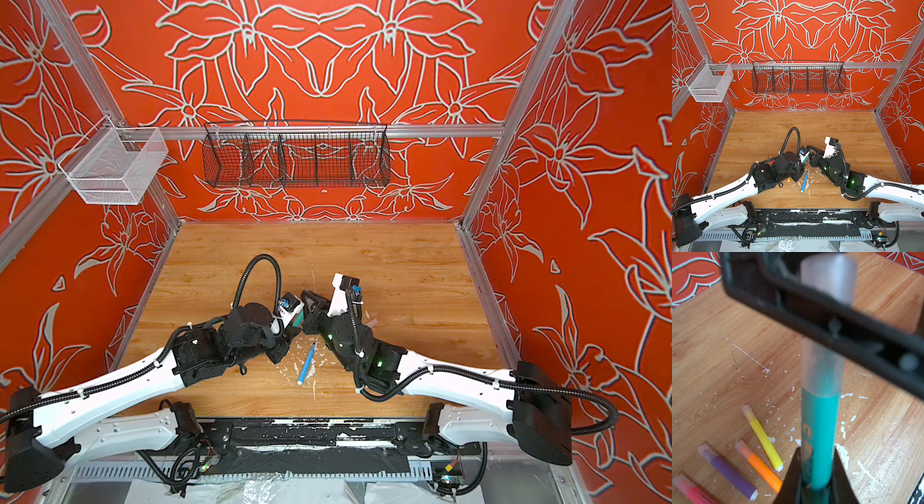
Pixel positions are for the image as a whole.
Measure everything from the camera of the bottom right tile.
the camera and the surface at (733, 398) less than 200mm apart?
No.

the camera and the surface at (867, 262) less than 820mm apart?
Yes.

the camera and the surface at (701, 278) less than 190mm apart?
No.

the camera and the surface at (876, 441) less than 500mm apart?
Yes.

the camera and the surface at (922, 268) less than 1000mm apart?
Yes.

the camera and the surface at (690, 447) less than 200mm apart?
No.

